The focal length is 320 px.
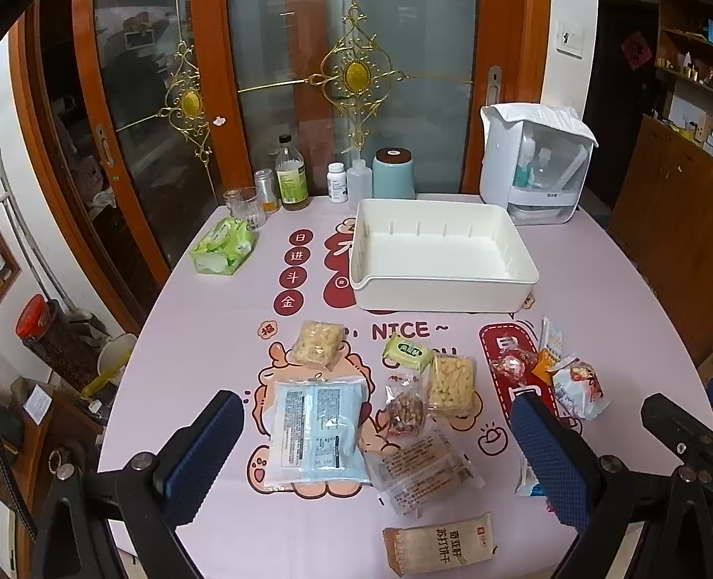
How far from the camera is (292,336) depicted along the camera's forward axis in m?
0.522

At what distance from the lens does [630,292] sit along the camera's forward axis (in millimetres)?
549

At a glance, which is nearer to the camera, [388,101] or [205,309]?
[205,309]

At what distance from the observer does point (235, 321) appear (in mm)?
550

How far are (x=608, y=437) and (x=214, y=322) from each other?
0.702m

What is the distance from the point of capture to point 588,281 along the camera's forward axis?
0.582 metres

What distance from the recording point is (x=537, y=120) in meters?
0.550

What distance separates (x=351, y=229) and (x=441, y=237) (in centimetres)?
20.9

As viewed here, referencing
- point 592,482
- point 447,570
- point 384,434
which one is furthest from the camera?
point 384,434

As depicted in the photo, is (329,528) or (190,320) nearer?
(329,528)

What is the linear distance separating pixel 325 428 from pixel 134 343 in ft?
4.415

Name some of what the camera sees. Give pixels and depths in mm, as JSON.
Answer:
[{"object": "green wipes pack", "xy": [223, 244], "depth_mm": 652}, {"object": "beige cracker bar", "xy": [438, 548], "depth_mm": 267}, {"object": "white covered organizer", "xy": [536, 161], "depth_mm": 634}, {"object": "empty white bin", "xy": [441, 258], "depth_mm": 649}, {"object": "big blue-and-white pack", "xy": [319, 431], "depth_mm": 377}, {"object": "teal canister", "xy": [393, 171], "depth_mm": 727}]

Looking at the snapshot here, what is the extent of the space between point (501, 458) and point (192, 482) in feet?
1.331

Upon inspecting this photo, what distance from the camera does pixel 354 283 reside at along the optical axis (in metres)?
0.509

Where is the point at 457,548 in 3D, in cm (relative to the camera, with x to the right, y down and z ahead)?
(11.2, 29.5, 26.3)

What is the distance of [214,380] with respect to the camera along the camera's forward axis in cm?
46.4

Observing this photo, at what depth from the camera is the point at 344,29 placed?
0.578 metres

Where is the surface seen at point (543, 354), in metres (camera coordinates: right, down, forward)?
(0.287, 0.097, 0.426)
